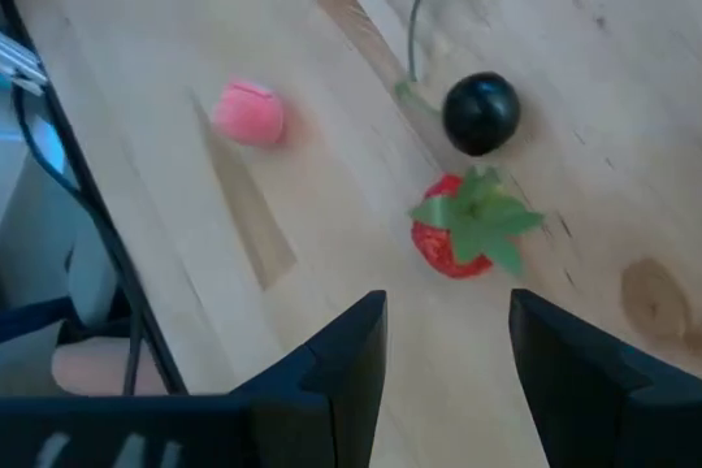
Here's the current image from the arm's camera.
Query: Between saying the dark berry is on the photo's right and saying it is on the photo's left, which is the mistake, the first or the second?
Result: the second
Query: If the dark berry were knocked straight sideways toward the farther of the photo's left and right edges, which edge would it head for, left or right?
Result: left
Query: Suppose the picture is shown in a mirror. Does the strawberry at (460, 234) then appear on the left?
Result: yes
